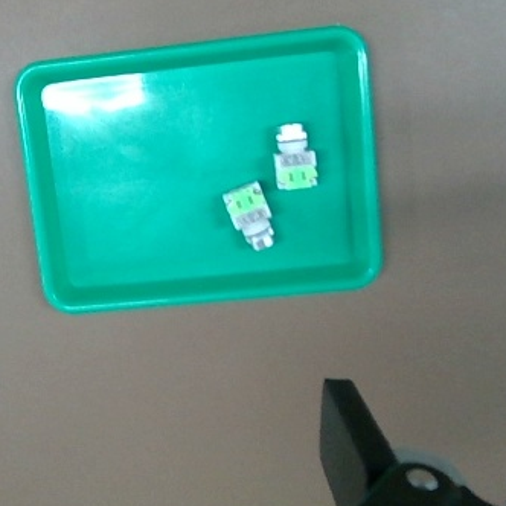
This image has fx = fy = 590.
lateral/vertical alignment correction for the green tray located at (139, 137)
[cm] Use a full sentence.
To point right at the green tray, I need to shift 3.7 centimeters left and 7.6 centimeters up.
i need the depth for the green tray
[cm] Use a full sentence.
The green tray appears at a camera distance of 59.2 centimeters.
